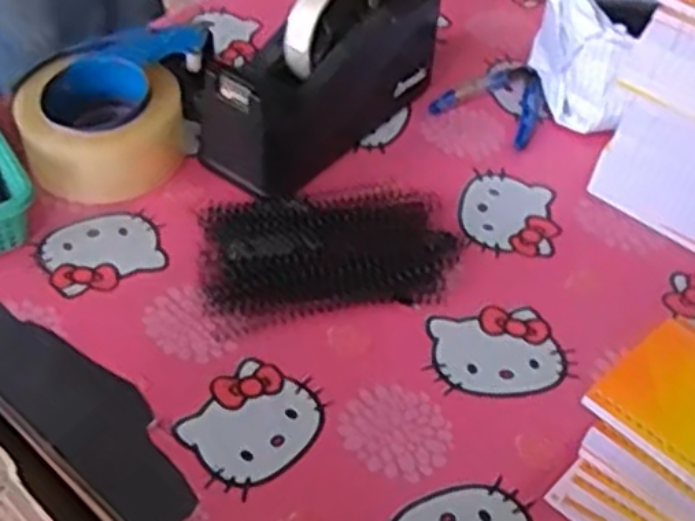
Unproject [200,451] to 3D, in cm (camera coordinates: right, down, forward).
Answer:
(-8.5, 11.1, 52.7)

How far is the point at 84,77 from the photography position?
27.38 inches

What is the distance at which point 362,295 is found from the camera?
60.6cm

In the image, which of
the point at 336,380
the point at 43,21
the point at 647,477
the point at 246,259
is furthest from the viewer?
the point at 43,21

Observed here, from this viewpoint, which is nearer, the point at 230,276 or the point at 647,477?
the point at 647,477

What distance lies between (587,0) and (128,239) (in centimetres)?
37.8

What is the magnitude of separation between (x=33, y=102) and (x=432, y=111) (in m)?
0.311

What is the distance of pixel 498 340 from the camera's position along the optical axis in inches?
23.39

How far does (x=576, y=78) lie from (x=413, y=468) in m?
0.364

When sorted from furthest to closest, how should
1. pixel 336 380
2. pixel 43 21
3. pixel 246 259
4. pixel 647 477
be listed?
1. pixel 43 21
2. pixel 246 259
3. pixel 336 380
4. pixel 647 477

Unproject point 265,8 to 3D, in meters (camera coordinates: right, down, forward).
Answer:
(-0.079, -0.241, 0.886)

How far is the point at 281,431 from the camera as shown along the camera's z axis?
0.540 meters

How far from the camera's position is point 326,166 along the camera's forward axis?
0.704 m

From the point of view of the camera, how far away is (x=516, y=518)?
0.507 m

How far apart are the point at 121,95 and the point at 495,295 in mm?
325

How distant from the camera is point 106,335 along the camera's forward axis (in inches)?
22.94

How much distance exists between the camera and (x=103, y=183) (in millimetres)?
668

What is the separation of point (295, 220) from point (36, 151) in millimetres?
192

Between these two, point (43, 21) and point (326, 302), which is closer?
point (326, 302)

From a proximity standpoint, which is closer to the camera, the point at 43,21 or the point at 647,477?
the point at 647,477

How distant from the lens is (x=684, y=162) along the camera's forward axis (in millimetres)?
617

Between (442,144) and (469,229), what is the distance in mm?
100

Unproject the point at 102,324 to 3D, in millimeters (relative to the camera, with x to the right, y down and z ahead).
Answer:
(-159, 41, 590)
